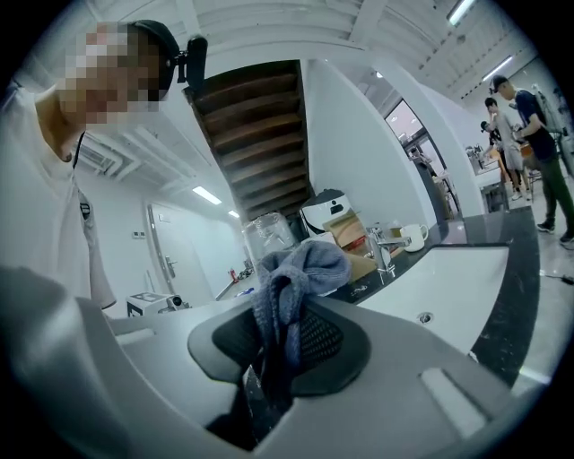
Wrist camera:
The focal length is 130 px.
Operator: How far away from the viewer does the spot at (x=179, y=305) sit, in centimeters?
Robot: about 19.0 cm
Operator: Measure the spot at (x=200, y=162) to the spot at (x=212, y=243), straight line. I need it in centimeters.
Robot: about 212.4 cm
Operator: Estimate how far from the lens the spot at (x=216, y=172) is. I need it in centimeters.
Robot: about 238.4 cm
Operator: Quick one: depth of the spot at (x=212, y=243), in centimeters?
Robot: about 334.8 cm
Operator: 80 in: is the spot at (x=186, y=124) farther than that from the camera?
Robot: no
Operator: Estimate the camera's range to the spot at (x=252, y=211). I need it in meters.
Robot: about 2.442 m
